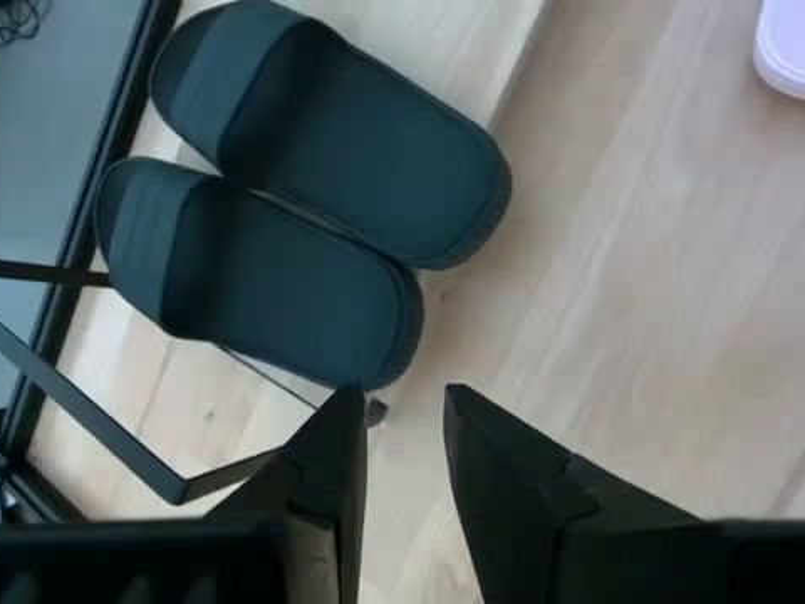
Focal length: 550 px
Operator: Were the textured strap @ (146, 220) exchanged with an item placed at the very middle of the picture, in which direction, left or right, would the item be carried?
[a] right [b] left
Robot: b
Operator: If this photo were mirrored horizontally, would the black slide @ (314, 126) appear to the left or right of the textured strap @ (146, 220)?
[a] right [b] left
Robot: b
